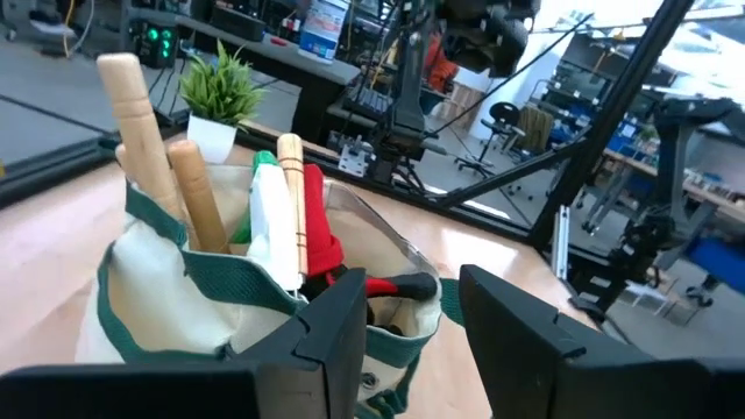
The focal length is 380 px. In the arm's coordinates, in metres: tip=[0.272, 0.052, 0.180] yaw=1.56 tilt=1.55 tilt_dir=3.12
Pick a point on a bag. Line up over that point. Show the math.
Bag: pixel (184, 304)
Going straight down, the gripper lands: below the image
Offset right in the image ≈ -0.079 m
Offset up in the image ≈ 0.049 m
Image right, in the arm's axes = (cos(yaw), sin(yaw)) = (cos(1.56), sin(1.56)) = (0.011, 1.000)
Image up, in the arm's axes = (-sin(yaw), cos(yaw)) = (-1.000, 0.011)
Move = offset right · image right + offset up · image up = -0.079 · (0.011, 1.000) + 0.049 · (-1.000, 0.011) = (-0.050, -0.078) m
Target = tip + move = (0.272, 0.052) + (-0.050, -0.078) = (0.222, -0.026) m
Distance to move = √((-0.050)² + (-0.078)²) = 0.093 m
Lined up to begin with (within 0.02 m)? 0.093 ≥ 0.02, so no
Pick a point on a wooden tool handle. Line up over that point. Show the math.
Wooden tool handle: pixel (190, 169)
Going straight down, the gripper lands: below the image
Offset right in the image ≈ -0.111 m
Offset up in the image ≈ 0.114 m
Image right, in the arm's axes = (cos(yaw), sin(yaw)) = (cos(1.56), sin(1.56)) = (0.011, 1.000)
Image up, in the arm's axes = (-sin(yaw), cos(yaw)) = (-1.000, 0.011)
Move = offset right · image right + offset up · image up = -0.111 · (0.011, 1.000) + 0.114 · (-1.000, 0.011) = (-0.115, -0.110) m
Target = tip + move = (0.272, 0.052) + (-0.115, -0.110) = (0.157, -0.058) m
Distance to move = √((-0.115)² + (-0.110)²) = 0.159 m
Lined up to begin with (within 0.02 m)? 0.159 ≥ 0.02, so no
